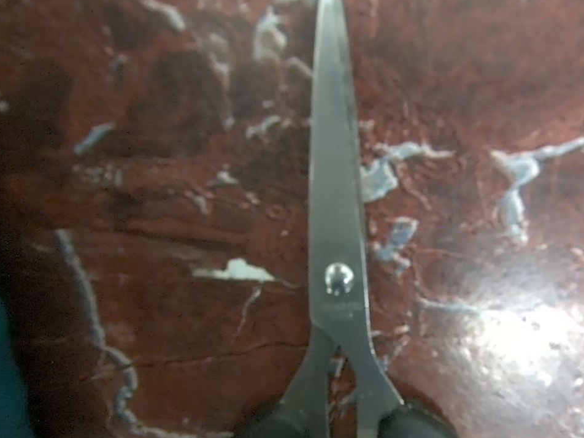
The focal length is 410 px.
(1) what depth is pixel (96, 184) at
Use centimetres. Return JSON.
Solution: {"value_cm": 7.8}
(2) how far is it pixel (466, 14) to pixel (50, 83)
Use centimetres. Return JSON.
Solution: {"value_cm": 6.6}
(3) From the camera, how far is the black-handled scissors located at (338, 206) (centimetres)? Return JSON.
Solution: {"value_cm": 7.1}
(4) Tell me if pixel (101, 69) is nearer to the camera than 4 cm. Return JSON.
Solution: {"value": false}
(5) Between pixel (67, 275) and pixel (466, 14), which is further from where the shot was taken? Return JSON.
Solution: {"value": "pixel (67, 275)"}
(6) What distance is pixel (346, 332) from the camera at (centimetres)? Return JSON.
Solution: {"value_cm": 7.7}
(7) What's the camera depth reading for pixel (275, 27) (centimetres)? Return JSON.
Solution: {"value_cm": 6.7}
